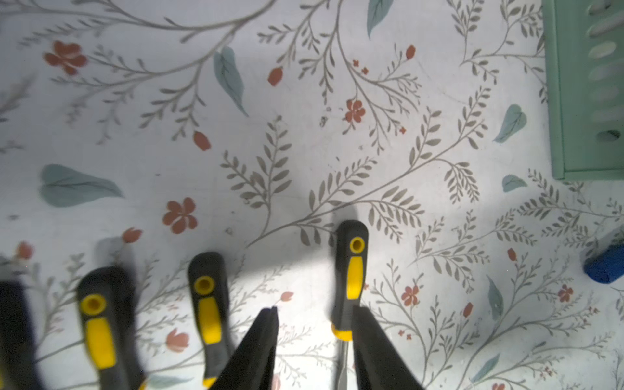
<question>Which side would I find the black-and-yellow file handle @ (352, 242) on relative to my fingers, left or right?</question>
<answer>right</answer>
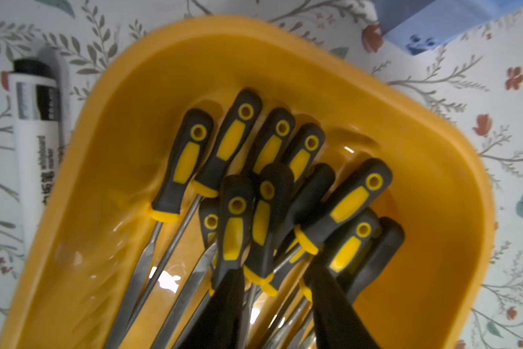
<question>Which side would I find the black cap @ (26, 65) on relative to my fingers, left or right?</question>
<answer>left</answer>
